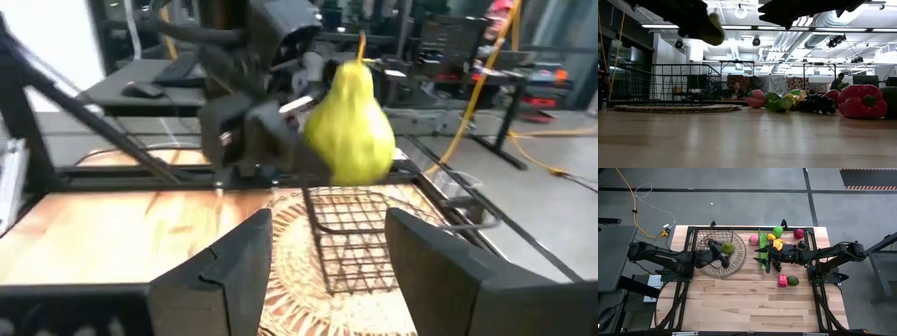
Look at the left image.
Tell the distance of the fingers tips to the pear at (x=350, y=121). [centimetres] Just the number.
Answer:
9.0
